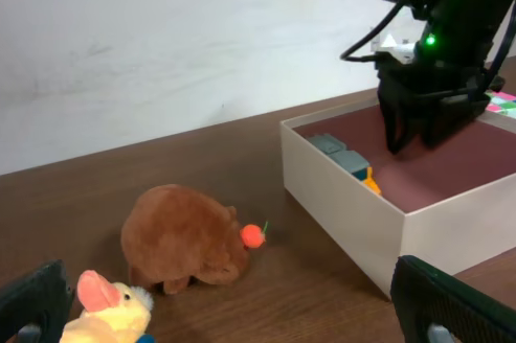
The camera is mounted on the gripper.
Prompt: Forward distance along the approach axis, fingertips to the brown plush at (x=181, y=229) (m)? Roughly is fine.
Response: 0.16 metres.

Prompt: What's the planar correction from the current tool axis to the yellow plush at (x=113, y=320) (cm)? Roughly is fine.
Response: 9 centimetres to the left, then 14 centimetres down.

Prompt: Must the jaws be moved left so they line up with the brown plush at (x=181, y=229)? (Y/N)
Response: Y.

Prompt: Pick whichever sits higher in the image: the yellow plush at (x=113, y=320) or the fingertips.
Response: The fingertips.

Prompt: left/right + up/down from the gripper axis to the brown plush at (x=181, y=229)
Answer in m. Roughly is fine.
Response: 0.04 metres to the left, then 0.11 metres down.

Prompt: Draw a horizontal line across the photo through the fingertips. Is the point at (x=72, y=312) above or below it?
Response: Below.

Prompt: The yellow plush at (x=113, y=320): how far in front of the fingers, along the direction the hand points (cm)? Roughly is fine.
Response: 9 centimetres.

